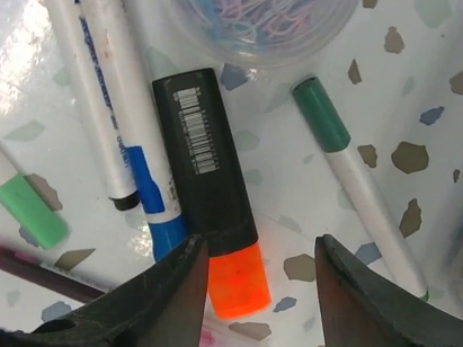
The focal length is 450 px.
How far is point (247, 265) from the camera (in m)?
0.18
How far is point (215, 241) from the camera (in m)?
0.18
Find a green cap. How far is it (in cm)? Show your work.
Location: (18, 196)
Edges: (6, 182), (58, 243)
Size in the image = √((58 - 6)² + (243 - 182)²) = 80 px
Actual size ≈ 3.0 cm
Distance = focal length · actual size / size in the image = 450 · 3.0 / 80 = 16.9 cm
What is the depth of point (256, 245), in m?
0.19
